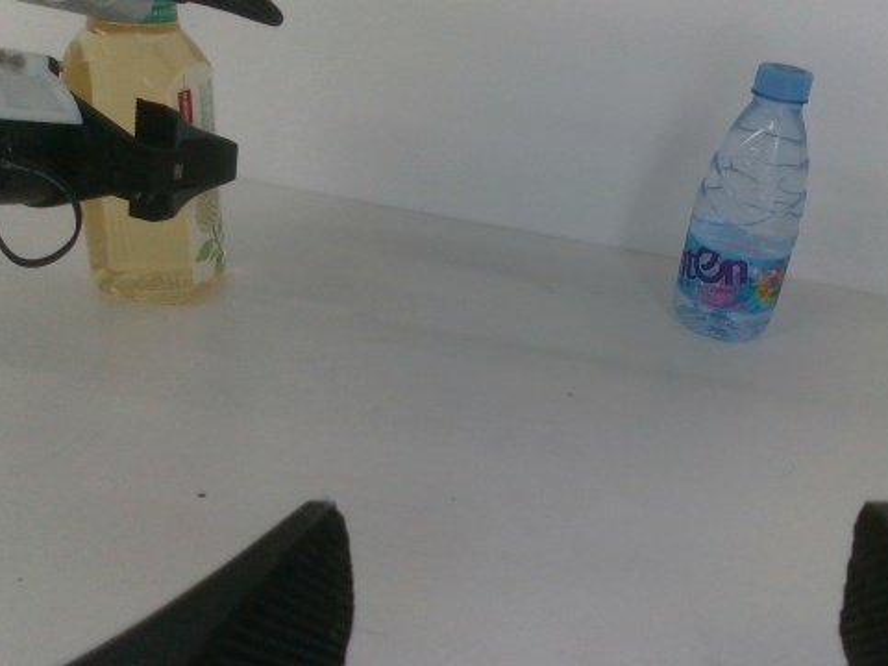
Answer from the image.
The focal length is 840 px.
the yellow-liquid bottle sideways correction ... Left 21.8 cm.
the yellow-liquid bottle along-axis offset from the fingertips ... 33.1 cm.
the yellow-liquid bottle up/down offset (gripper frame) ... Up 5.3 cm.
